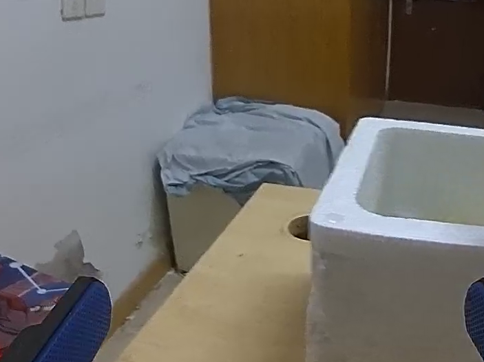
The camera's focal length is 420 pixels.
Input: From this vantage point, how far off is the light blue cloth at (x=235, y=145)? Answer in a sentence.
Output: From where the picture was taken, the light blue cloth at (x=235, y=145) is about 56.9 inches away.
